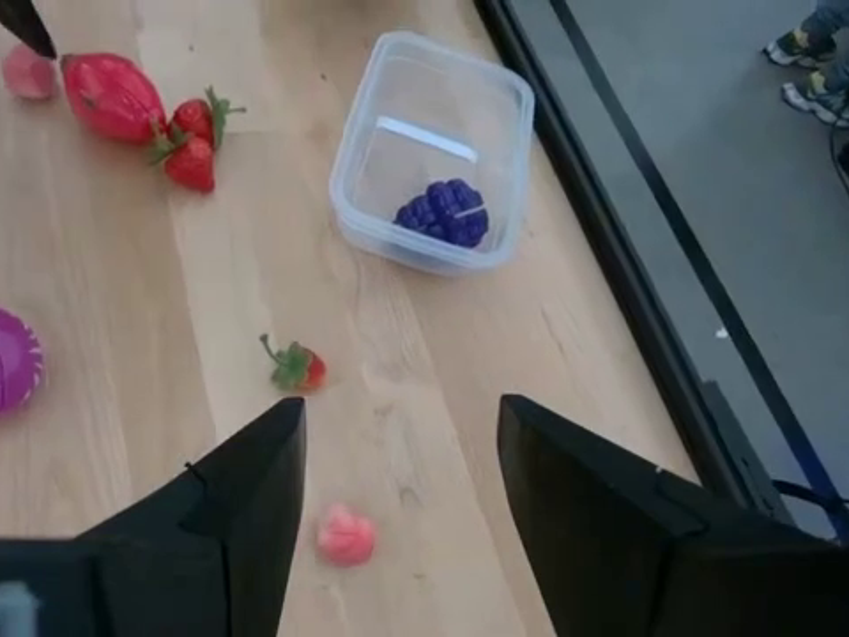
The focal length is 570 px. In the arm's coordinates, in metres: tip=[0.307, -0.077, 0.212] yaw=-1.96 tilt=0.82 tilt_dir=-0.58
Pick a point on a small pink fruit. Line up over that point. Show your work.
Small pink fruit: pixel (344, 533)
Going straight down, the gripper lands at: (284, 532)
Offset right in the picture ≈ 0.029 m
Offset up in the picture ≈ -0.001 m
Picture right, in the arm's axes = (cos(yaw), sin(yaw)) = (cos(-1.96), sin(-1.96)) = (-0.379, -0.925)
Picture up, in the arm's axes = (-sin(yaw), cos(yaw)) = (0.925, -0.379)
Move = offset right * picture right + offset up * picture up = 0.029 * (-0.379, -0.925) + (-0.001) * (0.925, -0.379) = (-0.012, -0.026) m
New position = tip + move = (0.307, -0.077) + (-0.012, -0.026) = (0.295, -0.103) m
Distance to move = sqrt((-0.012)^2 + (-0.026)^2) = 0.029 m
Lined up already (within 0.02 m)? 0.029 >= 0.02, so no
